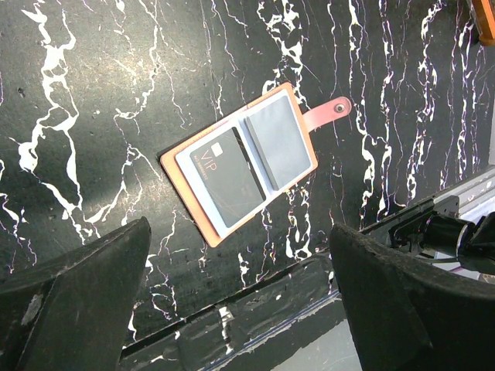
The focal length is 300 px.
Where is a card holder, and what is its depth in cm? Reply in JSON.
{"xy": [229, 170], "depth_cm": 29.0}
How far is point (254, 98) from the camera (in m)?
0.300
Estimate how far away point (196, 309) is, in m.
0.308
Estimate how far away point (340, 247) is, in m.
0.132
